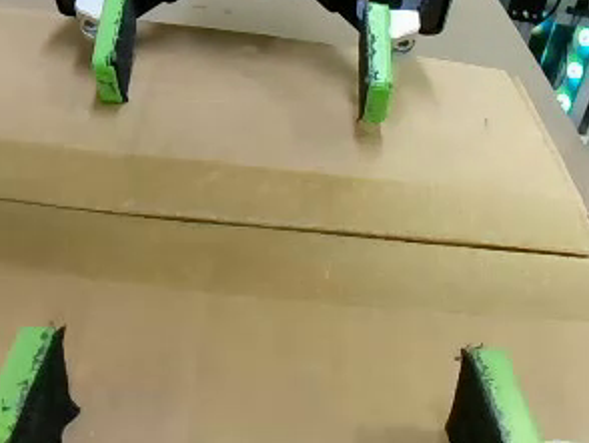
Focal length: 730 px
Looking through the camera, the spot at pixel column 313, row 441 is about 16 cm away.
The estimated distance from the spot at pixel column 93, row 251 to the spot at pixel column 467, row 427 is 11 cm.
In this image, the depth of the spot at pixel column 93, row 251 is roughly 19 cm.
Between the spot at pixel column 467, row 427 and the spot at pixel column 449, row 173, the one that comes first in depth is the spot at pixel column 467, row 427.
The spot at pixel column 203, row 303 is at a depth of 19 cm.
